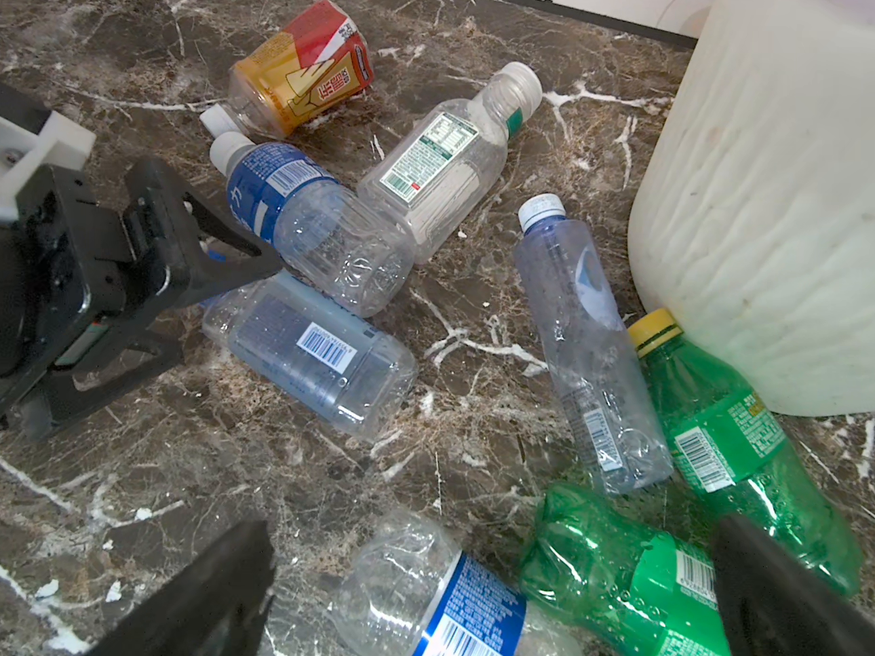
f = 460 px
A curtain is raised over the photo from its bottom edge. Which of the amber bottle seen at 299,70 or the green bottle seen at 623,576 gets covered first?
The green bottle

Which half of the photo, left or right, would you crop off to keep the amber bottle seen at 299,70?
Right

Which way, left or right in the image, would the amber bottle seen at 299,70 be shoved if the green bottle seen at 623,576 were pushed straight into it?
Left

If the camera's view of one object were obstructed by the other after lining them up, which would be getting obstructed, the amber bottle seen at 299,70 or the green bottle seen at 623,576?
The amber bottle

